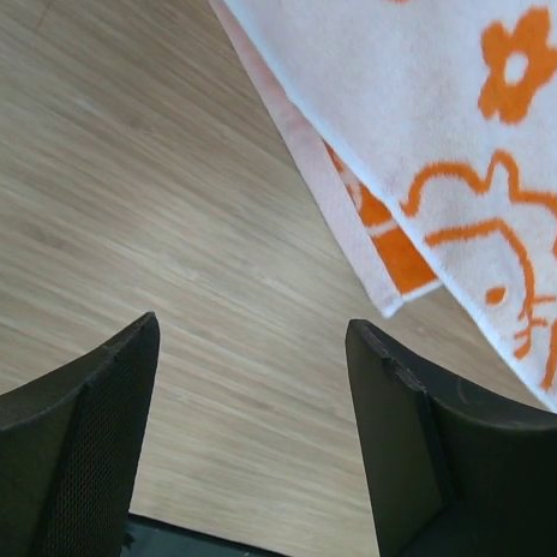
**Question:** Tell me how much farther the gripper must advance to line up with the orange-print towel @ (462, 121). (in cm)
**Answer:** 12

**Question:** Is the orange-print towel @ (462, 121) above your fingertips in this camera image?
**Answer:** yes

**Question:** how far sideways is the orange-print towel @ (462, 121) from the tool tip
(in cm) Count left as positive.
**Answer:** -10

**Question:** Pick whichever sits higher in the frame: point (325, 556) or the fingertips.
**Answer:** the fingertips

